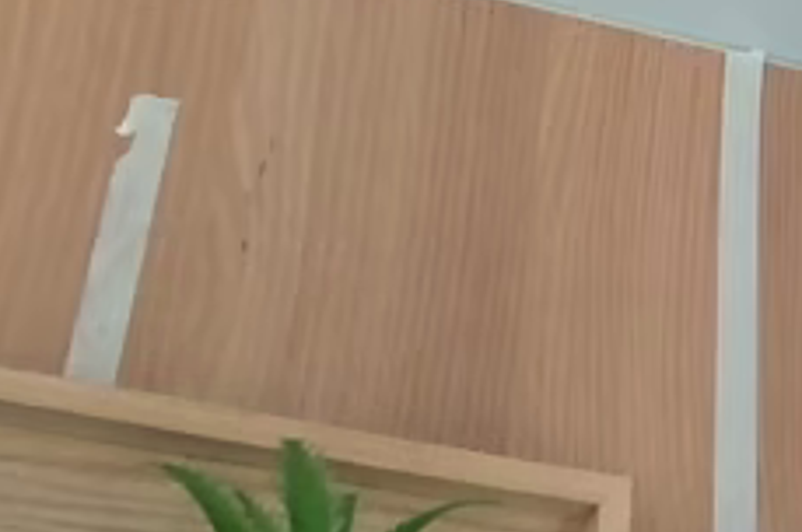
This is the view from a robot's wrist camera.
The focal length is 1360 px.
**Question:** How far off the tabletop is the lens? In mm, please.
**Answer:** 318 mm.

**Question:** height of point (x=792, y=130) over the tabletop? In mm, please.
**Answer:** 0 mm.

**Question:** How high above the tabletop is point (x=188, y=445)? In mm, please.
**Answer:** 17 mm.

